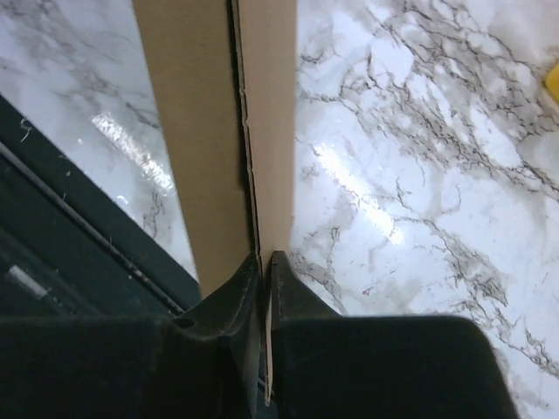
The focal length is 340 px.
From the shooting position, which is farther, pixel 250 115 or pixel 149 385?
pixel 250 115

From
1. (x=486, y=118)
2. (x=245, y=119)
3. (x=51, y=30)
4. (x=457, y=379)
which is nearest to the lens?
(x=457, y=379)

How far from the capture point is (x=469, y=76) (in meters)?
0.301

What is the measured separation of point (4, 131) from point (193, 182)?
23.7 centimetres

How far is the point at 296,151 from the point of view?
30.0 centimetres

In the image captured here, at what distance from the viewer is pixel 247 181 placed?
136mm

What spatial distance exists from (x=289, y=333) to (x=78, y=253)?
320 mm

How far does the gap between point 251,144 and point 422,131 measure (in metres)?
0.226

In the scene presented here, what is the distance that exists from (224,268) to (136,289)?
19.4cm

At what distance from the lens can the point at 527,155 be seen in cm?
32.2

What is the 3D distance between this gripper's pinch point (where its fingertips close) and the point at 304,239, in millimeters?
169

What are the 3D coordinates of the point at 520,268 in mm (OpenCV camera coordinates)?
(243, 58, 346)

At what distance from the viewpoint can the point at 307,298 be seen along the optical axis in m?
0.090

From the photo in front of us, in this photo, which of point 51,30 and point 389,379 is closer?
point 389,379

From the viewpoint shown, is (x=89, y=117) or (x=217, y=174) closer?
(x=217, y=174)

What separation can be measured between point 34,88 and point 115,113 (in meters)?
0.063

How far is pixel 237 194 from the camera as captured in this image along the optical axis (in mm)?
138

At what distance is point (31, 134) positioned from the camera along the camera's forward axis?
275 millimetres

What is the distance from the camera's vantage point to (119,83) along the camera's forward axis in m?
0.273

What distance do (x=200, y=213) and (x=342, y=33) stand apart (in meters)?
0.220

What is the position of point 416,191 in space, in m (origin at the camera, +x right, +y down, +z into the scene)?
(0.125, -0.018, 0.317)

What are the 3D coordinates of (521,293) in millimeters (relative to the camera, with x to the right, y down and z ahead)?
(249, 86, 353)

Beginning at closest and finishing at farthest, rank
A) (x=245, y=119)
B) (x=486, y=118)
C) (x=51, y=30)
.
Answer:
1. (x=245, y=119)
2. (x=51, y=30)
3. (x=486, y=118)

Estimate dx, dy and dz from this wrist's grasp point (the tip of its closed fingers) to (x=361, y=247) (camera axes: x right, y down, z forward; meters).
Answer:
(0.081, 0.014, 0.174)

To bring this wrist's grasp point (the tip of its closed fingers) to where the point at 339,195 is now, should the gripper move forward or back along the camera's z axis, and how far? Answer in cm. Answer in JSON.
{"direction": "forward", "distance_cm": 16.1}

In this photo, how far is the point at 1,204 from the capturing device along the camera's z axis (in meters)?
0.282

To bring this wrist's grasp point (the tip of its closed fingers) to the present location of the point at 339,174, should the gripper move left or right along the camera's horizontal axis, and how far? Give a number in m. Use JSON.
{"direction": "right", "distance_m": 0.057}
